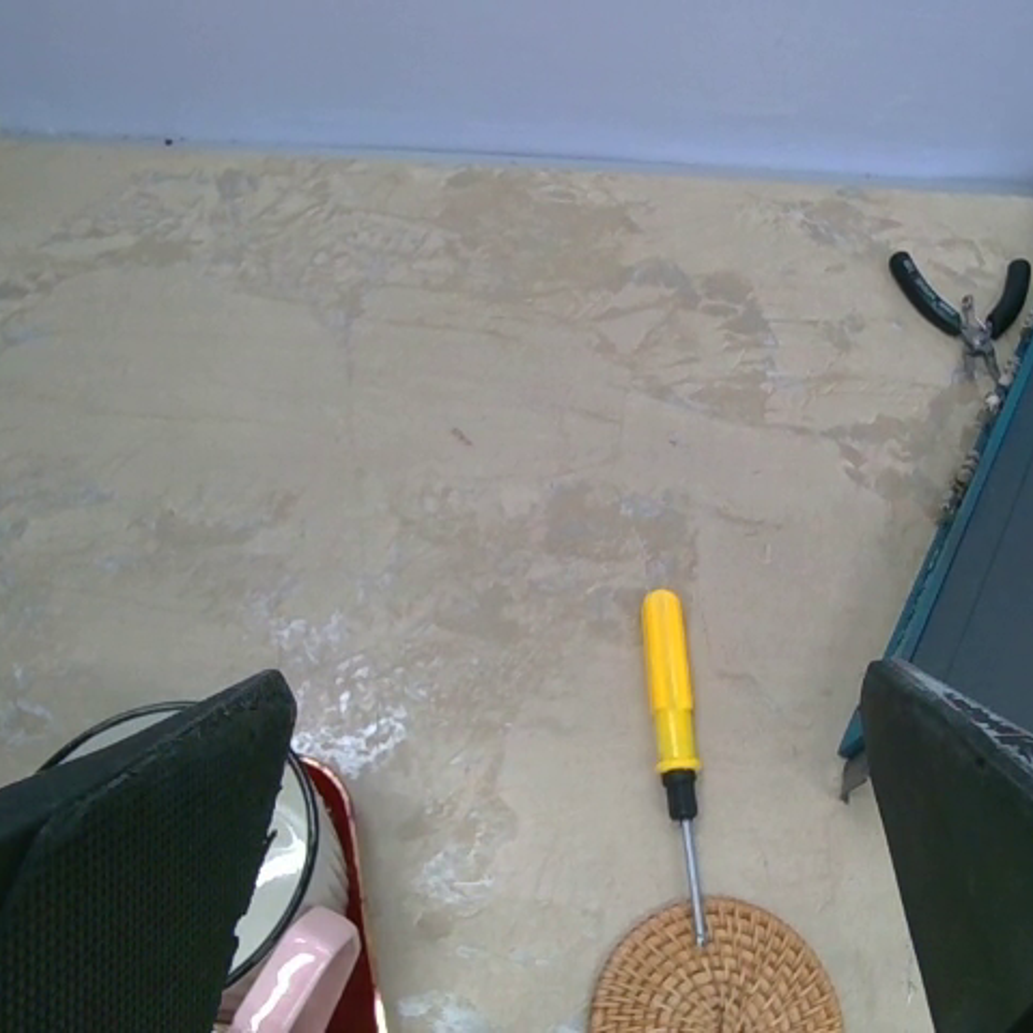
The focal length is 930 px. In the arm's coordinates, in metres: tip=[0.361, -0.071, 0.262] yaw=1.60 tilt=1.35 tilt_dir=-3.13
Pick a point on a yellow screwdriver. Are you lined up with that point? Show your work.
Yellow screwdriver: pixel (666, 629)
Where the gripper would land if lowered straight down: (535, 900)
Gap right in the image ~ 0.050 m
Gap up in the image ~ 0.110 m
Image right, in the arm's axes = (cos(yaw), sin(yaw)) = (cos(1.60), sin(1.60)) = (-0.029, 1.000)
Image up, in the arm's axes = (-sin(yaw), cos(yaw)) = (-1.000, -0.029)
Move = gap right * image right + gap up * image up = 0.050 * (-0.029, 1.000) + 0.110 * (-1.000, -0.029) = (-0.111, 0.047) m
New position = tip + move = (0.361, -0.071) + (-0.111, 0.047) = (0.250, -0.024) m
Length of the move = sqrt((-0.111)**2 + 0.047**2) = 0.121 m
Lined up (within 0.02 m)? 0.121 >= 0.02, so no
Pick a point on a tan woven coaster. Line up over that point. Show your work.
Tan woven coaster: pixel (747, 984)
Where the gripper would land if lowered straight down: (535, 900)
Gap right in the image ~ 0.083 m
Gap up in the image ~ -0.029 m
Image right, in the arm's axes = (cos(yaw), sin(yaw)) = (cos(1.60), sin(1.60)) = (-0.029, 1.000)
Image up, in the arm's axes = (-sin(yaw), cos(yaw)) = (-1.000, -0.029)
Move = gap right * image right + gap up * image up = 0.083 * (-0.029, 1.000) + (-0.029) * (-1.000, -0.029) = (0.027, 0.084) m
New position = tip + move = (0.361, -0.071) + (0.027, 0.084) = (0.388, 0.013) m
Length of the move = sqrt(0.027**2 + 0.084**2) = 0.088 m
Lined up already (within 0.02 m)? 0.088 >= 0.02, so no
